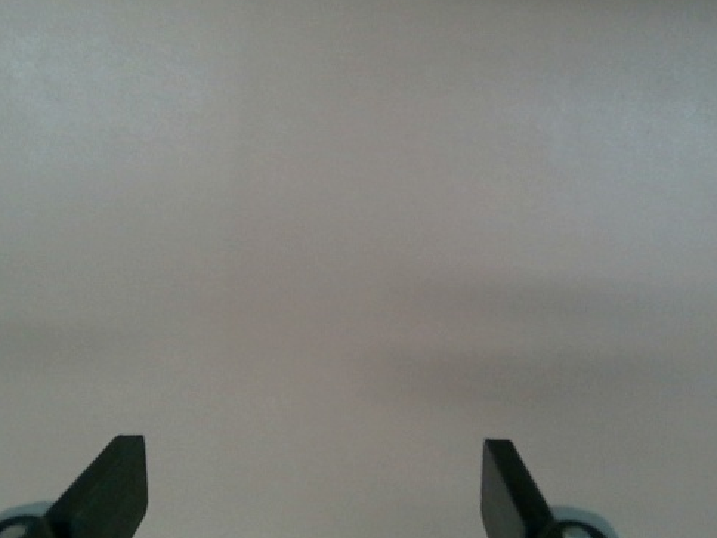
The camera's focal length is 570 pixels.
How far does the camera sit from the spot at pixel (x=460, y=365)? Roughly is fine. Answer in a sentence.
It's 0.57 metres away.
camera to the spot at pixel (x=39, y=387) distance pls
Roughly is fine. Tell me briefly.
Roughly 0.55 metres.
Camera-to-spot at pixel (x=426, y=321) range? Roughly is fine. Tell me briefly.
0.56 metres from the camera.
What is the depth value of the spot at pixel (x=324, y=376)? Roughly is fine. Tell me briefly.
Maybe 0.56 metres.
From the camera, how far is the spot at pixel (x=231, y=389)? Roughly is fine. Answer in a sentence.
I'd estimate 0.56 metres.
